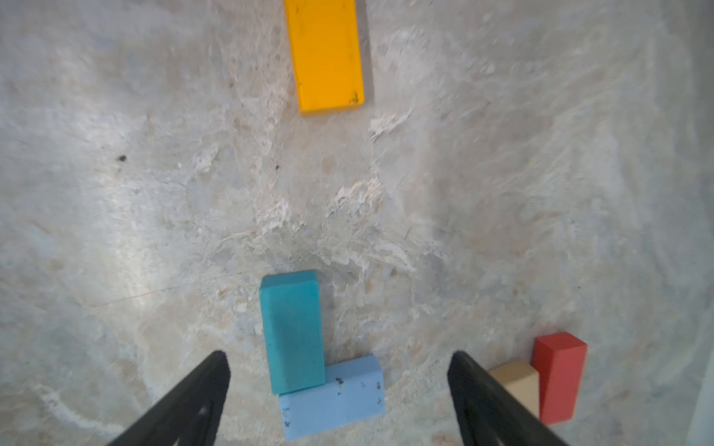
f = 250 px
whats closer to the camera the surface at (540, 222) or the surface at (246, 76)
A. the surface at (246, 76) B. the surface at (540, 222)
A
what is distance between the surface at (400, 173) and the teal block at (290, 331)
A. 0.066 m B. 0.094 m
B
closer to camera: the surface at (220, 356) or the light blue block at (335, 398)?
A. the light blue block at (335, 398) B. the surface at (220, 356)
B
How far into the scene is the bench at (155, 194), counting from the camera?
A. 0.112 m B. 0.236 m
A
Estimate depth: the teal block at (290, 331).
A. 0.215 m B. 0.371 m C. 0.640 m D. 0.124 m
D
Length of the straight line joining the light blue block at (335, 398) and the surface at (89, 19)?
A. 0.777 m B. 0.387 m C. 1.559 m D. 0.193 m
D
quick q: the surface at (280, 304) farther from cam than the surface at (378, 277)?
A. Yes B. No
B
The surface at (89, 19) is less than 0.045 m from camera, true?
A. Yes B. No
B
